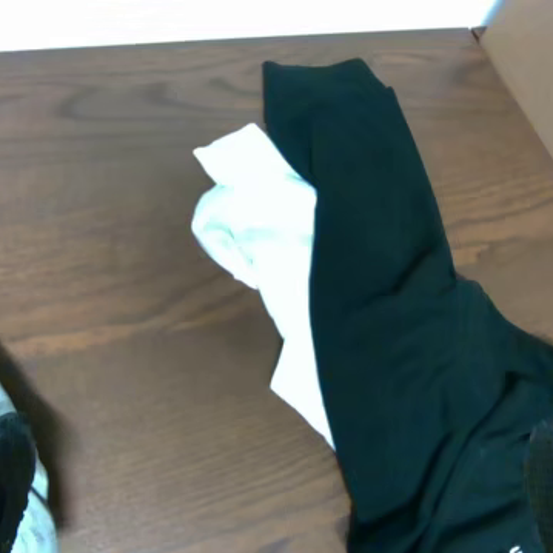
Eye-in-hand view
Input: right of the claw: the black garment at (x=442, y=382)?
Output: yes
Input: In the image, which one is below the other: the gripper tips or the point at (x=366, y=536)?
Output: the point at (x=366, y=536)
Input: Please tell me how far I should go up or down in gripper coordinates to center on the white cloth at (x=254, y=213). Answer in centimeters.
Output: 7.2 centimetres down
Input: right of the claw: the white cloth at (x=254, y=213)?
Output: no
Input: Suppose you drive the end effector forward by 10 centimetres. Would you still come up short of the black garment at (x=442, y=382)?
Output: yes
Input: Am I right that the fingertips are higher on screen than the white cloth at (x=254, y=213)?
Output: no
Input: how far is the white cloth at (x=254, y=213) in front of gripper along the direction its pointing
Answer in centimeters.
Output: 38.2 centimetres
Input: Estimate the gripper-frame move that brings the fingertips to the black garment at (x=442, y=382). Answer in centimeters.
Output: 12.7 centimetres to the right / 16.8 centimetres down / 24.9 centimetres forward
